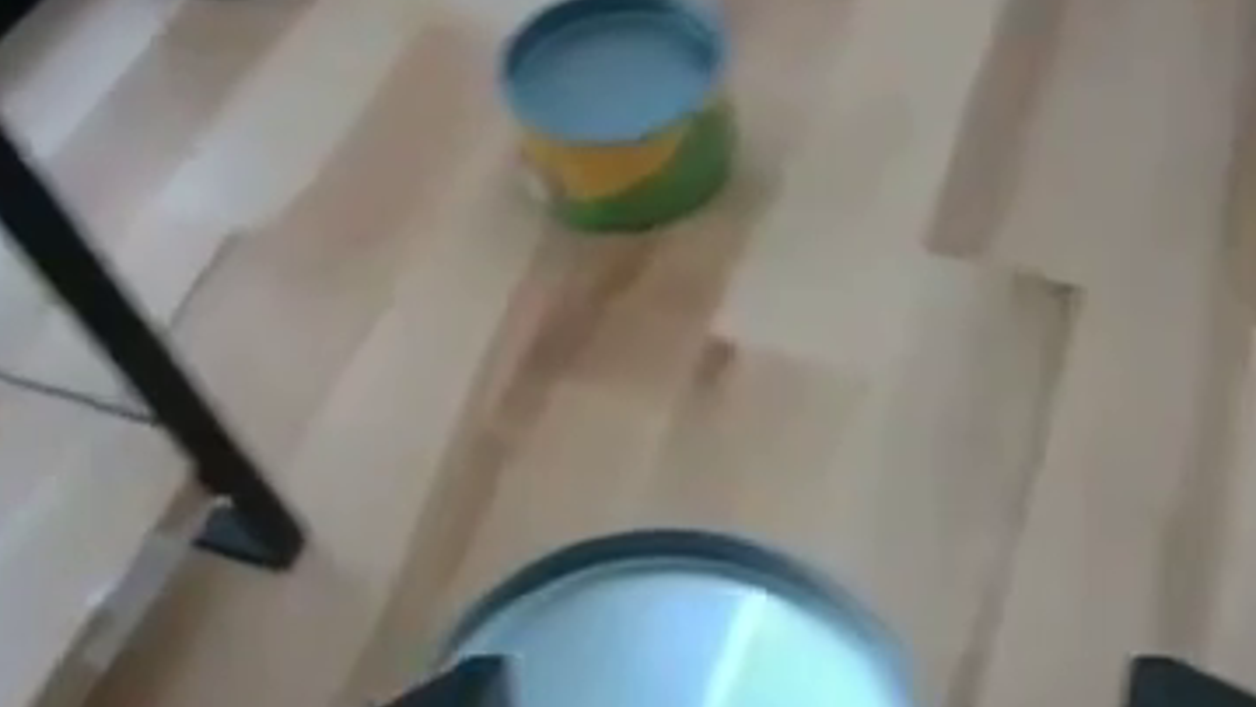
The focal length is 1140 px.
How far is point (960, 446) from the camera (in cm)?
27.6
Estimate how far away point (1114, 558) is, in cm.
25.8
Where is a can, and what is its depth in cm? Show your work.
Position in the image: (614, 61)
Opposite edges: (517, 118), (722, 97)
Apparent span = √((722 - 517)² + (118 - 97)²) = 206 px
Physical span ≈ 5.4 cm
Distance = focal length · physical span / apparent span = 1140 · 5.4 / 206 = 29.9 cm
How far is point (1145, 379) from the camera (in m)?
0.28
